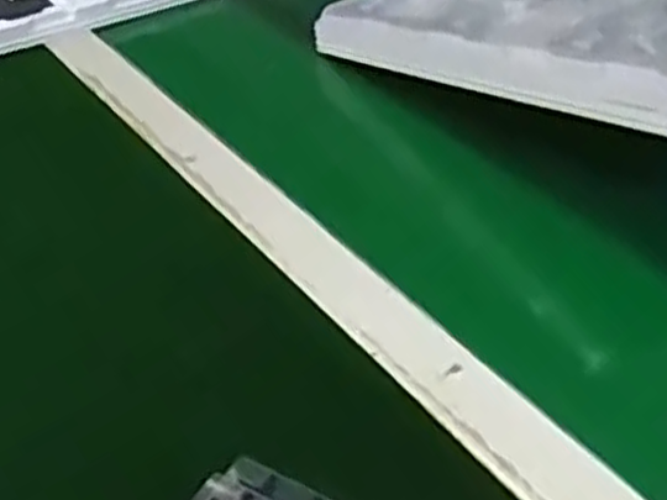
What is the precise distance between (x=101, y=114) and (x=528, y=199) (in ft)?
1.08

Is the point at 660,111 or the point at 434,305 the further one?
the point at 434,305

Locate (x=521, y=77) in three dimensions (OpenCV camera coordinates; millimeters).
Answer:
(105, -98, 549)

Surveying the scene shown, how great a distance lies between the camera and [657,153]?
64.0cm

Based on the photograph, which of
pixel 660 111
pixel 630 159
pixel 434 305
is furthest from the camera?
pixel 434 305

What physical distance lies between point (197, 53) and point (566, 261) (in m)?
0.39

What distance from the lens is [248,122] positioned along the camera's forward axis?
40.92 inches

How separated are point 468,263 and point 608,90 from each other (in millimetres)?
334

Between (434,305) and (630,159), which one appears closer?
(630,159)

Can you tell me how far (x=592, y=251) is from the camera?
0.73m

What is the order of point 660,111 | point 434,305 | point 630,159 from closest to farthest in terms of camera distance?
point 660,111 < point 630,159 < point 434,305

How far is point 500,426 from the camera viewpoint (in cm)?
43.7

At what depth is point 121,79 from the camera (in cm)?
66.3

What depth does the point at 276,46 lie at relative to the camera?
957mm

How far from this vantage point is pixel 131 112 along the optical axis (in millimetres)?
645

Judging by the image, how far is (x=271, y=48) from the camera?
37.58 inches

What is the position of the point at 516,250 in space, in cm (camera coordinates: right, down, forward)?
(14.6, -0.1, 78.8)

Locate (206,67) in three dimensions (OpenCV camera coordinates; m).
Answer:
(-0.125, -0.180, 0.920)

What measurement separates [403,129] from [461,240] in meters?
0.12

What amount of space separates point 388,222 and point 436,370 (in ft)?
1.33

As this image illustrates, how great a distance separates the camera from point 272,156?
107.7 centimetres

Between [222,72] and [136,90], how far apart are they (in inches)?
11.98
